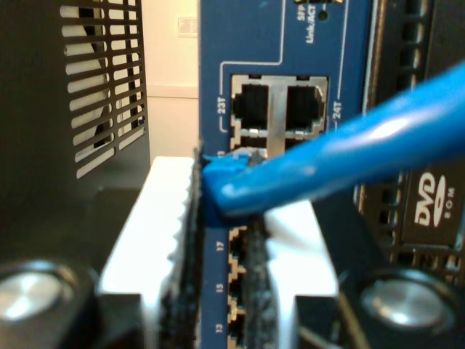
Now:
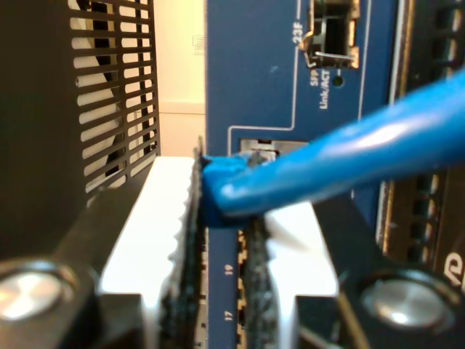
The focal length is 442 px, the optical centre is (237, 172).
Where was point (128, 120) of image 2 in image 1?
[116, 92]
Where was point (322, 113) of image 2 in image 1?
[309, 47]
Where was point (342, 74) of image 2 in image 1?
[327, 9]
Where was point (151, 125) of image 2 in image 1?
[138, 99]
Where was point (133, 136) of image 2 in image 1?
[121, 109]
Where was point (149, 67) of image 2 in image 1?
[136, 40]
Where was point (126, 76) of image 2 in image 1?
[113, 48]
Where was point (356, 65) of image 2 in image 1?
[340, 1]
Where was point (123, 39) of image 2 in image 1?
[110, 10]
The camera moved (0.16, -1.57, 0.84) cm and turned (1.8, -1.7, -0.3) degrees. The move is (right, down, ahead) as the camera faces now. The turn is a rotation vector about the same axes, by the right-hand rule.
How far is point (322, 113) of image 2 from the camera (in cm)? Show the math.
Match in image 1: (309, 47)
Lens distortion: small
Corrected for the turn = (309, 47) rotated by (-1.8, 1.7, 0.3) degrees = (322, 62)
Shift in y = 62 - 113 = -51 px
Pixels from centre = 62 - 172 = -110 px
Depth = (focal length * move down - pixels from centre * move ahead) / shift = (442 * (-1.57) - (-110) * 0.84) / (-51) = (-693.94 - (-92.4)) / (-51) = -601.54 / (-51) = 11.8 cm
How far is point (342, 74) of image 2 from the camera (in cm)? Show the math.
Match in image 1: (327, 9)
Lens distortion: small
Corrected for the turn = (327, 9) rotated by (-1.8, 1.7, 0.3) degrees = (340, 24)
Shift in y = 24 - 74 = -50 px
Pixels from centre = 24 - 172 = -148 px
Depth = (focal length * move down - pixels from centre * move ahead) / shift = (442 * (-1.57) - (-148) * 0.84) / (-50) = (-693.94 - (-124.32)) / (-50) = -569.62 / (-50) = 11.4 cm
